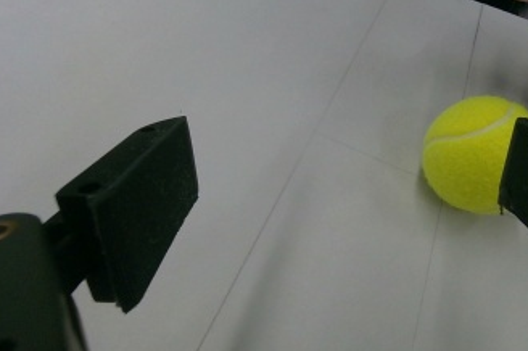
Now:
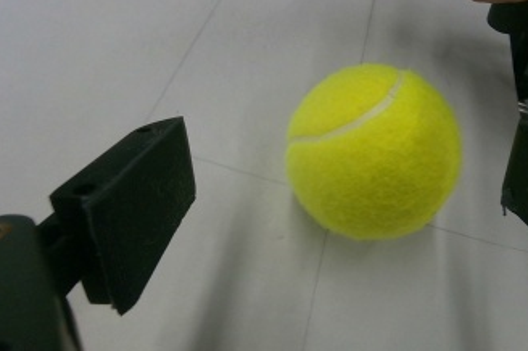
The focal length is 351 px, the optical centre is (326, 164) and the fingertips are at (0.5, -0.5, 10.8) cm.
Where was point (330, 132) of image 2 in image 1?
[466, 134]
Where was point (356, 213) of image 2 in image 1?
[466, 193]
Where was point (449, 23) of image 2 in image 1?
out of view
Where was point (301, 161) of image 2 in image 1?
[442, 151]
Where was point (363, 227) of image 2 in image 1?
[469, 203]
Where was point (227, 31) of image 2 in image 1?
[368, 66]
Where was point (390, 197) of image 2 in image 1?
[491, 185]
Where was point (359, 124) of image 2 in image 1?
[486, 130]
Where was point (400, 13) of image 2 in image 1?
[495, 64]
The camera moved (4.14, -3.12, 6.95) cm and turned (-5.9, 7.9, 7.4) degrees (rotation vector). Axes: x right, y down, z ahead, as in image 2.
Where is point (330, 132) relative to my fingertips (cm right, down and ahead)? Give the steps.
Same point in image 1: (466, 134)
Lens distortion: small
Without the rotation = (466, 134) rotated by (5.9, -7.9, -7.4) degrees = (407, 85)
Parallax in x = 407 - 330 = 77 px
Pixels from centre = 407 - 326 = 81 px
Depth = (focal length * move right - pixels from centre * move ahead) / parallax = (351 * 4.14 - 81 * 6.95) / 77 = (1453.14 - 562.95) / 77 = 890.19 / 77 = 11.6 cm
Right of the camera = (x - centre x) * depth / focal length = (330 - 326) * 11.6 / 351 = 0.1 cm
Down from the camera = (y - centre y) * depth / focal length = (132 - 164) * 11.6 / 351 = -1.1 cm
Offset = (right, down, depth) - fingertips = (0.1, -1.1, 11.6) - (0.5, -0.5, 10.8) = (-0.4, -0.6, 0.8) cm
Would the fingertips close on that exact spot? maybe
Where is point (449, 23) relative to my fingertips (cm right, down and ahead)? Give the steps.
Same point in image 1: out of view, so can't triangulate
Estimated depth ≈ 25.6 cm
Right of the camera ≈ 9.1 cm
Down from the camera ≈ -10.4 cm
Offset = (right, down, depth) - fingertips = (9.1, -10.4, 25.6) - (0.5, -0.5, 10.8) = (8.6, -9.9, 14.8) cm
Would the fingertips close on that exact spot? no
